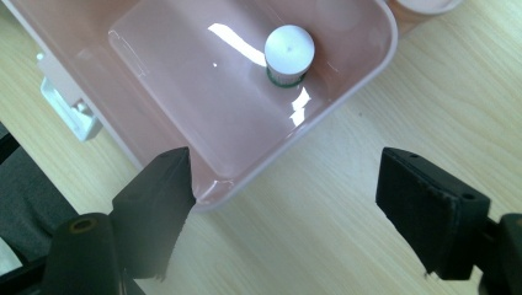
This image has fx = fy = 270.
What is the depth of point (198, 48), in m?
0.271
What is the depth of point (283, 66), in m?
0.213
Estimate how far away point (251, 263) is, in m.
0.267
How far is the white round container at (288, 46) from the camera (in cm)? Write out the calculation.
Actual size: about 3.8 cm
Edge pixels: (265, 55), (313, 55)
Apparent size = 313 - 265 = 48 px
Depth = focal length * actual size / apparent size = 270 * 3.8 / 48 = 21.4 cm
